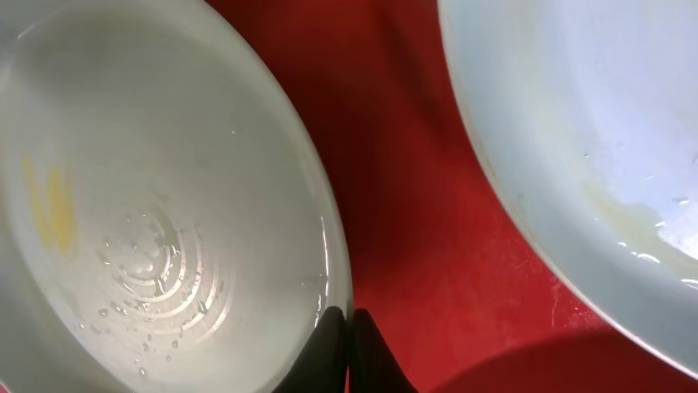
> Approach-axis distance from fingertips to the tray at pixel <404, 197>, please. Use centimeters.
About 1.9 centimeters.
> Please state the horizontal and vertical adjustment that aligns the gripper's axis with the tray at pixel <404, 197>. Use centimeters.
Right 1.6 centimeters; up 2.9 centimeters.
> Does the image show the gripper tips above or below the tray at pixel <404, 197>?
Below.
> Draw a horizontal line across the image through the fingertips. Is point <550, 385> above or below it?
Below.
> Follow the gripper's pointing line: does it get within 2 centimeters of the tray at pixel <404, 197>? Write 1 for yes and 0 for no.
0
